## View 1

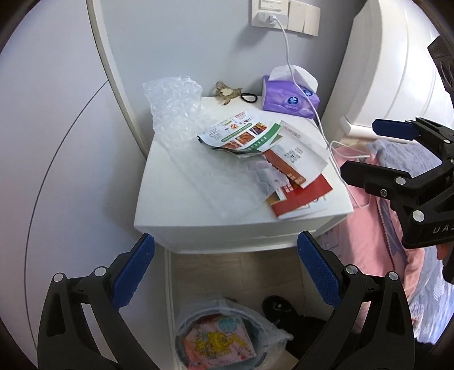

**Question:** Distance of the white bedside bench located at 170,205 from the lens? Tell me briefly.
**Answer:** 10.5 in.

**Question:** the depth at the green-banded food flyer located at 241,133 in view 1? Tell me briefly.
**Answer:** Roughly 13.5 in.

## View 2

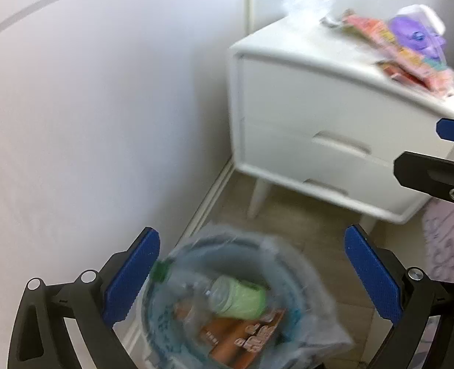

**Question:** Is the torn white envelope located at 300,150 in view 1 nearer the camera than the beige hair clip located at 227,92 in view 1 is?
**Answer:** Yep

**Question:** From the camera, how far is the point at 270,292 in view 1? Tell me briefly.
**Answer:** Approximately 25.8 in.

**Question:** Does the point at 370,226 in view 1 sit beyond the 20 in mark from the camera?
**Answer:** Nope

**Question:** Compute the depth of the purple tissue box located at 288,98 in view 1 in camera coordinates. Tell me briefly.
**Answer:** Looks like 13.6 in.

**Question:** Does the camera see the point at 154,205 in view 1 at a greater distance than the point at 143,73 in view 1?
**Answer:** Nope

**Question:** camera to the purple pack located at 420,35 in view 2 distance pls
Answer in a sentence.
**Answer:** The camera is 10.6 in from the purple pack located at 420,35 in view 2.

